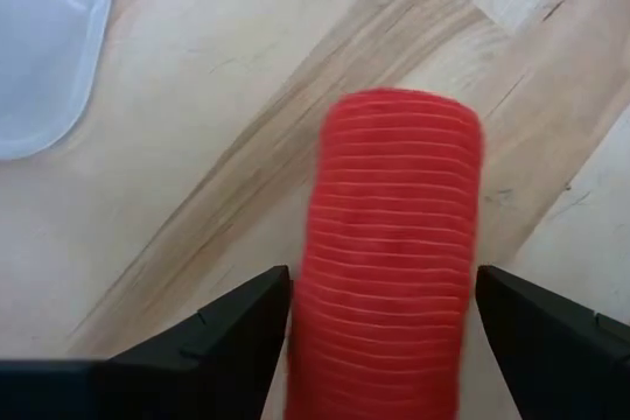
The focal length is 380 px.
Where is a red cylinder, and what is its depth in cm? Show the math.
Pixel: (390, 244)
Opposite edges: (305, 249), (471, 268)
Apparent span = sqrt((471 - 305)**2 + (268 - 249)**2) = 167 px
Physical span ~ 4.1 cm
Distance = focal length * physical span / apparent span = 380 * 4.1 / 167 = 9.3 cm
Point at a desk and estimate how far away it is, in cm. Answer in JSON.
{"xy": [184, 200], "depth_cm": 10.4}
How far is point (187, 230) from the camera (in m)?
0.104
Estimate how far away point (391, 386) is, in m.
0.083
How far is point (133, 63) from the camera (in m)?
0.101
